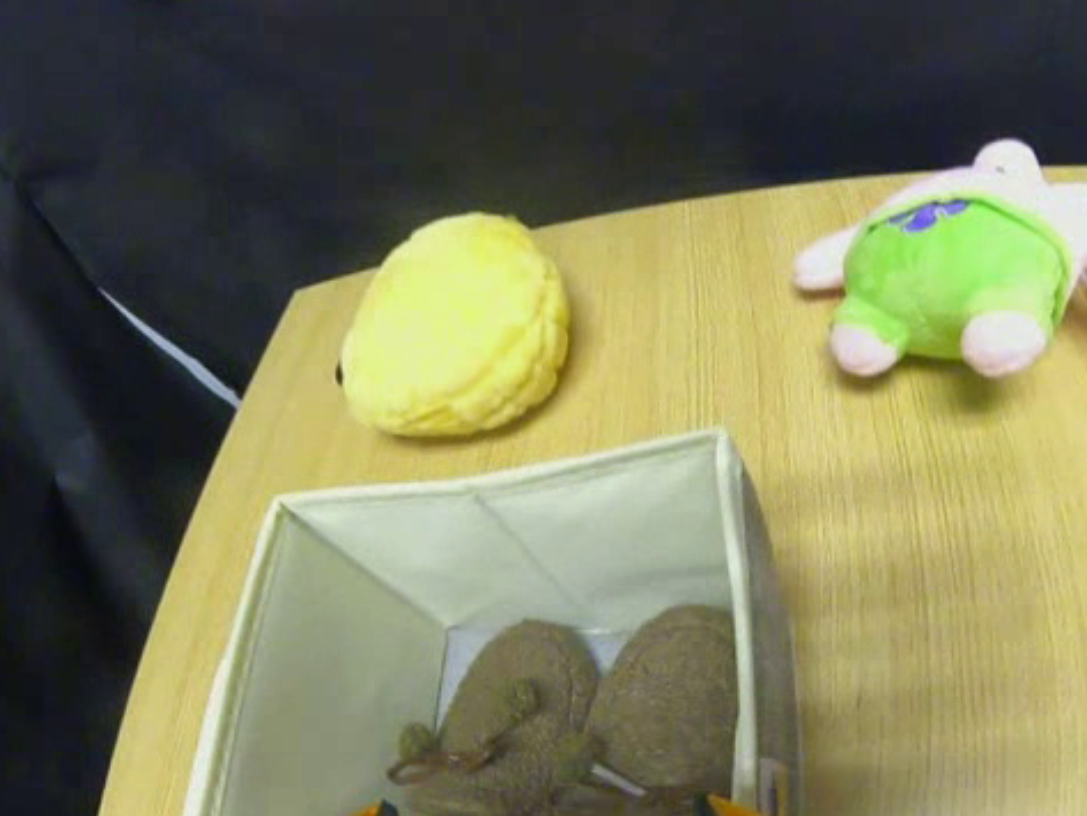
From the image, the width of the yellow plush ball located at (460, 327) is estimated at 5.4 inches.
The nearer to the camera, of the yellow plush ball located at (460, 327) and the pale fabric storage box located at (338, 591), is the pale fabric storage box.
